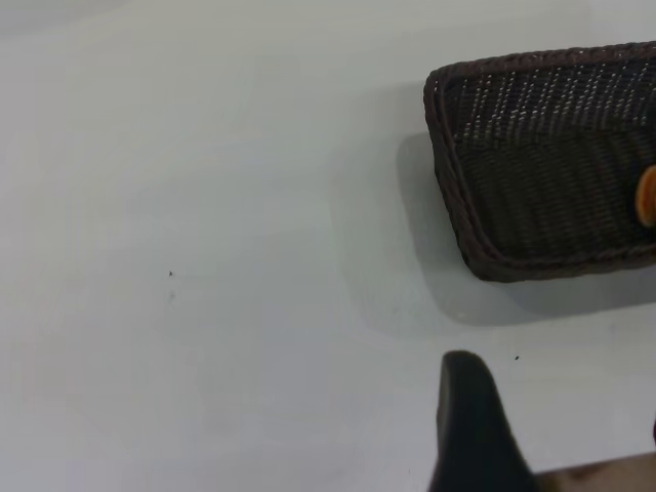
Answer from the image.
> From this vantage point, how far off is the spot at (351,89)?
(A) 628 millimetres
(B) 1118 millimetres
(A)
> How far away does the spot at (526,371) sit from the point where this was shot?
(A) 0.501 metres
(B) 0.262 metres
(A)
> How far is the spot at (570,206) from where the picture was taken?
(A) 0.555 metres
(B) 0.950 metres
(A)
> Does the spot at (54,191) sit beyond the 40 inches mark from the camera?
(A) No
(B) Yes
(A)
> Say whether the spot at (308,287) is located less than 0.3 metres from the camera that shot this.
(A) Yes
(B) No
(B)
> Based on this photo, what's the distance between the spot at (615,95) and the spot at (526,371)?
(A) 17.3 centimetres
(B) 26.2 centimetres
(B)
